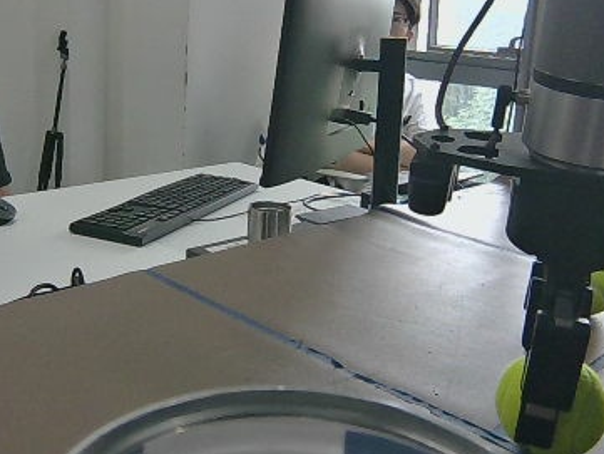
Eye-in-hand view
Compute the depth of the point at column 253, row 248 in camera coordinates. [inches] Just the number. 35.7
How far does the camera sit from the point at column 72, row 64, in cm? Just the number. 240.9
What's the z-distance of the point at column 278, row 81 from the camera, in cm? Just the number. 100.1
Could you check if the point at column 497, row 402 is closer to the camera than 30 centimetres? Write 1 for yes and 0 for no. 0
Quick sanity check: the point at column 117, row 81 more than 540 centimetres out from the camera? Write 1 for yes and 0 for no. 0
